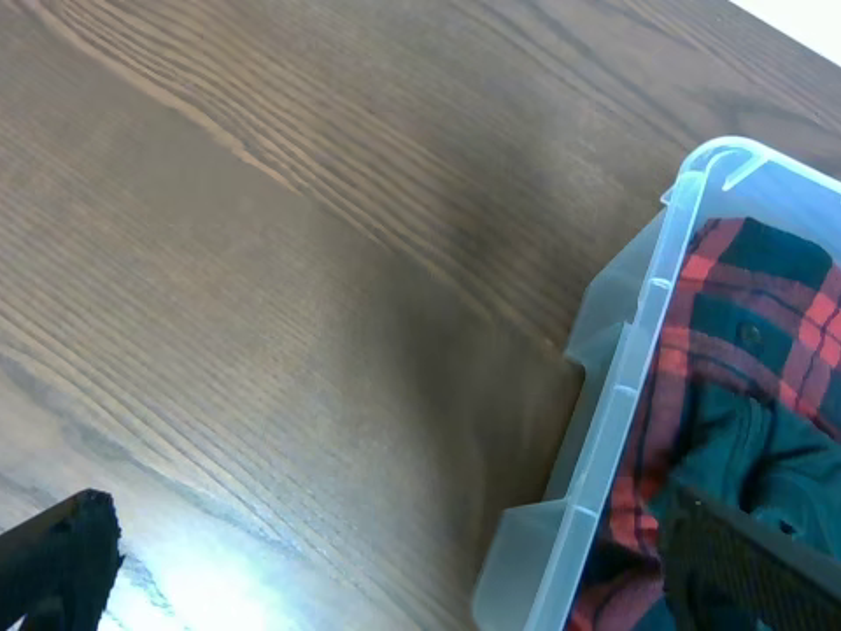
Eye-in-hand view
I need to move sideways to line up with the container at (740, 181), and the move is 0.181 m to the right.
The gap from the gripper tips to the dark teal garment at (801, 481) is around 0.205 m.
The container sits 0.278 m from the camera.
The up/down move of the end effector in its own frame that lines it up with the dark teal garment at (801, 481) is 0.079 m down.
